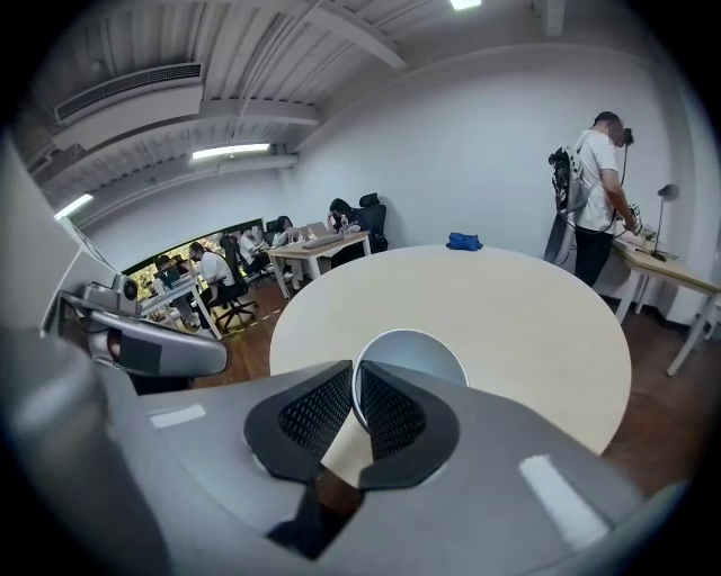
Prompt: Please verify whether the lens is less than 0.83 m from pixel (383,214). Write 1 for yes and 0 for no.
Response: 0

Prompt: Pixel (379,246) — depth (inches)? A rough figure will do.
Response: 82 in.

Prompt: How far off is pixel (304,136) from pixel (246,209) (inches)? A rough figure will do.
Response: 73 in.

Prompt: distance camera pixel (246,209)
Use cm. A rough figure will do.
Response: 295 cm.

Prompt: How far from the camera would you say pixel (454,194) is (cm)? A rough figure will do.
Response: 149 cm.

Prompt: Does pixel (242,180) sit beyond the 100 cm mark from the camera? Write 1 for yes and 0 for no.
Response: 1

